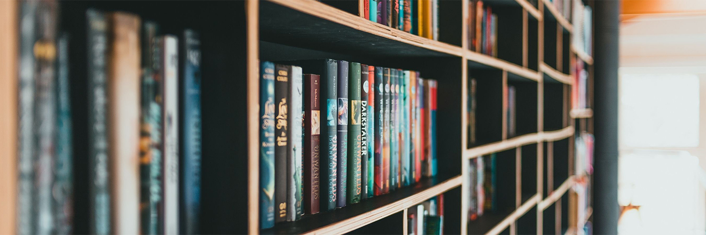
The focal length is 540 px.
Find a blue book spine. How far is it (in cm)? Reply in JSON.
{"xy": [343, 134], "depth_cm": 81.7}
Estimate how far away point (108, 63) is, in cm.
52.4
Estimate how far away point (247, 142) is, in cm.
59.4
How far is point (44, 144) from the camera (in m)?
0.492
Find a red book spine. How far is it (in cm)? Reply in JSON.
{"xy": [312, 142], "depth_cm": 77.5}
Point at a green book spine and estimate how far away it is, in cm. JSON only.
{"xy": [354, 134], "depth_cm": 84.1}
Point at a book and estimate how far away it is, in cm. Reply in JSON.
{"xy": [267, 144], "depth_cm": 67.4}
